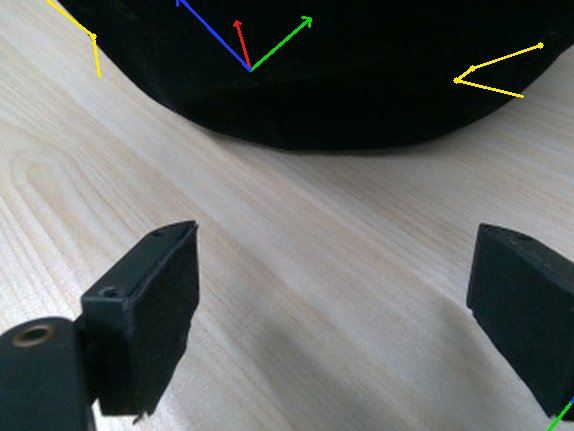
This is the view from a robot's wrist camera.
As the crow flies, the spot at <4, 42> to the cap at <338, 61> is 24.1 cm.
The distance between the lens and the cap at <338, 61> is 10.3 cm.
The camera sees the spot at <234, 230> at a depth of 13.8 cm.
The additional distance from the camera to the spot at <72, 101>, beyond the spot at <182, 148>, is 3.1 cm.
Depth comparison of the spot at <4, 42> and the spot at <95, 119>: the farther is the spot at <4, 42>.
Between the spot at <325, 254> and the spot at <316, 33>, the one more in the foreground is the spot at <316, 33>.
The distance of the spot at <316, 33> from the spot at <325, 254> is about 6.6 cm.
